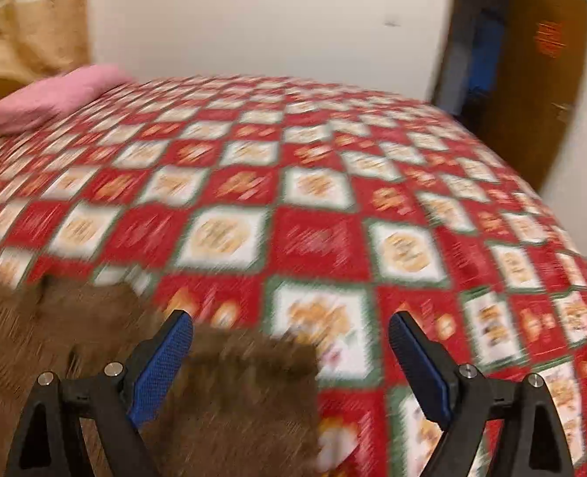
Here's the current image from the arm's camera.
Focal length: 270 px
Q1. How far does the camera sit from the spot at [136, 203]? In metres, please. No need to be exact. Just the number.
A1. 0.28

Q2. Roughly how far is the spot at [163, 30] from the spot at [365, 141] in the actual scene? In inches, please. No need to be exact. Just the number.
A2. 64

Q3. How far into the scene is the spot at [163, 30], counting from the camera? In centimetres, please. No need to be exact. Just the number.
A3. 116

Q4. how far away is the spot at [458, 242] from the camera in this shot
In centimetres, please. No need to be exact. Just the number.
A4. 29

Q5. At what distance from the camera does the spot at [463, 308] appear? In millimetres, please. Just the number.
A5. 222

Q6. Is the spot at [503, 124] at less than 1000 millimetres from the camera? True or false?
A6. false

